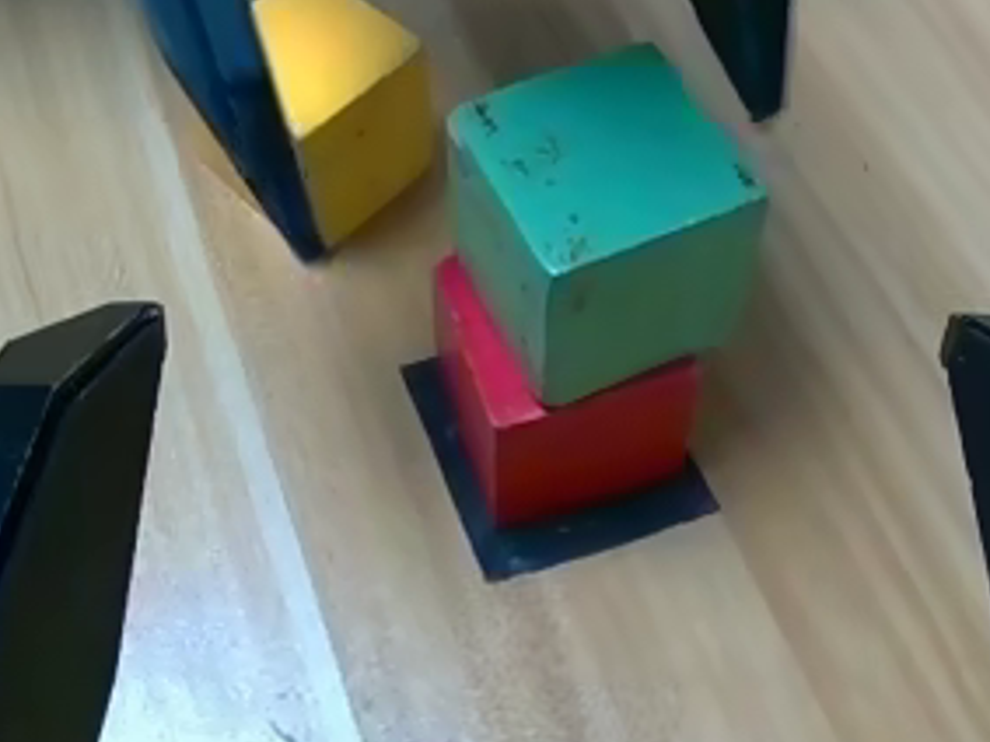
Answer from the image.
Determine the distance from the red block at (547, 463) to the green block at (610, 211). Measure in centimeters.
It's about 5.5 cm.
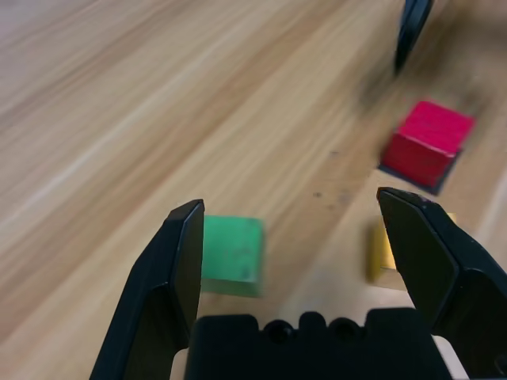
Determine the distance from the green block at (233, 237) to the red block at (421, 150). Measure in centimeters.
It's about 14.7 cm.
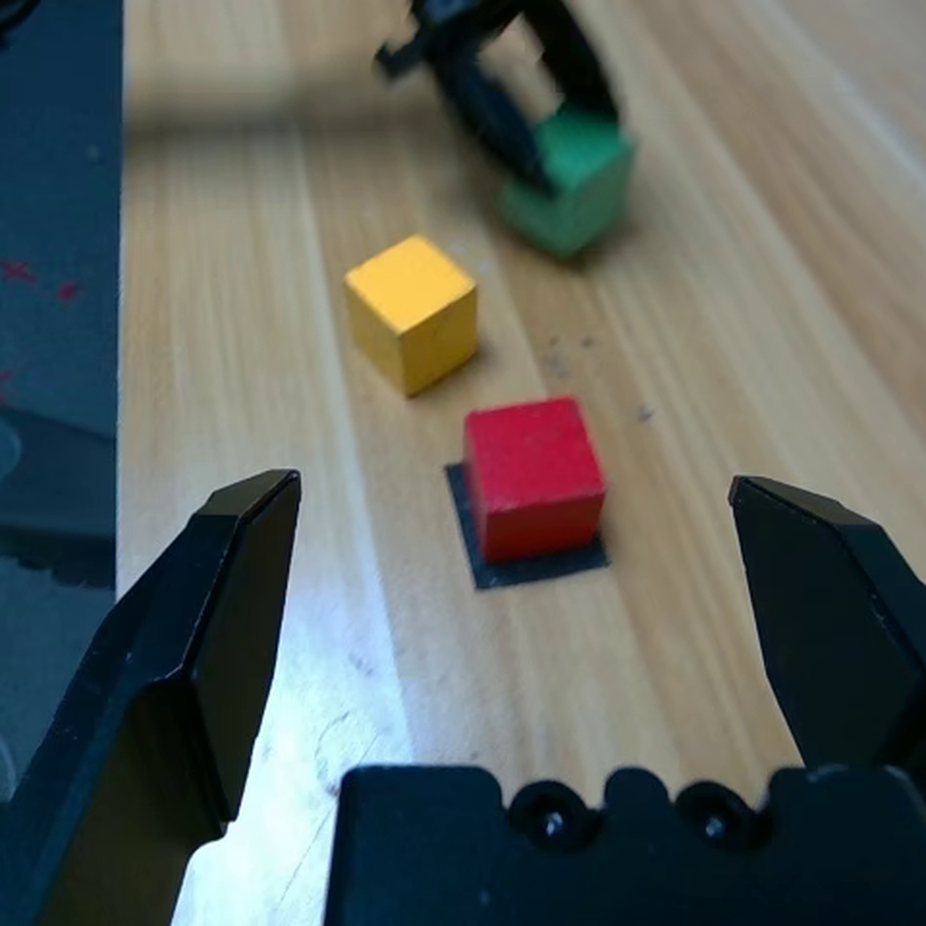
Determine the distance from the yellow block at (409, 298) to the red block at (529, 458). Measure in centimeters.
It's about 8.4 cm.
